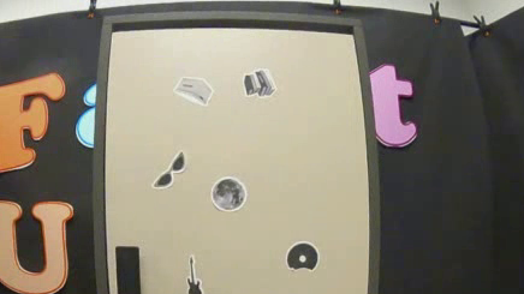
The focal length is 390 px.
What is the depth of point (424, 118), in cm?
106.0
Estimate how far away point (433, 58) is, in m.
1.076
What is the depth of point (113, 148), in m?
0.497
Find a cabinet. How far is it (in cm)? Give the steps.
Pixel: (236, 255)
Edge pixels: (100, 242), (376, 236)
Span in the image = √((376 - 100)² + (242 - 236)²) = 276 px
True span ≈ 36.7 cm
Distance from the camera = focal length · true span / span in the image = 390 · 36.7 / 276 = 51.9 cm
